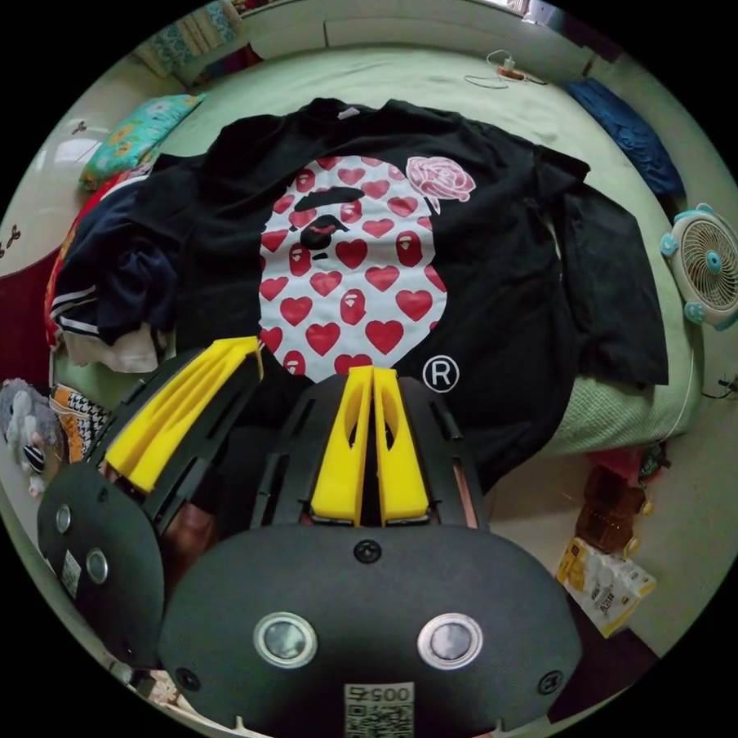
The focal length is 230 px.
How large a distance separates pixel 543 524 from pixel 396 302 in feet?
3.65

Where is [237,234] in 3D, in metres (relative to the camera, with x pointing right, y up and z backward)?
(-0.194, 0.197, -0.269)

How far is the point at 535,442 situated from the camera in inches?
8.84

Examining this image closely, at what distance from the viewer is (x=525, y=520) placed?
67.1cm

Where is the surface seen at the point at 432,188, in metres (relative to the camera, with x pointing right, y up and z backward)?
(0.084, 0.246, -0.247)

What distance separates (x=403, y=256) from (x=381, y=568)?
0.28 metres

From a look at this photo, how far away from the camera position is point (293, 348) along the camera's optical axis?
0.846ft

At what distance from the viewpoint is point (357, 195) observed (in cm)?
26.2

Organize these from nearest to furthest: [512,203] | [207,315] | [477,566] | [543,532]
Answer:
[477,566], [512,203], [207,315], [543,532]

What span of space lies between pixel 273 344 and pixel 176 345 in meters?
0.19

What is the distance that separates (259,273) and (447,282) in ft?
0.80

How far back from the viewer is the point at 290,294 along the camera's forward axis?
0.27 meters

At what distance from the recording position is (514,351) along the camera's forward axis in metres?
0.22

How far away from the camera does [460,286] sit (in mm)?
242

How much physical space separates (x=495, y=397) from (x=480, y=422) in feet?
0.11

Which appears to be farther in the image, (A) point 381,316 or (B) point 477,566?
(A) point 381,316

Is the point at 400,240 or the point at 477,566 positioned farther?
the point at 400,240

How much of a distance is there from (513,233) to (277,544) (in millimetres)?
346

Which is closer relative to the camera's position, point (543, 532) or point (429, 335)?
point (429, 335)

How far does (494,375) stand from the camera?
22.7 centimetres

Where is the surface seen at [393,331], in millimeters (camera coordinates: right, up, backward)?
(27, 42, -247)

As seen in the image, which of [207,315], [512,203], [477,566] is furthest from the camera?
[207,315]

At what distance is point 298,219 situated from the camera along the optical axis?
26.9 cm
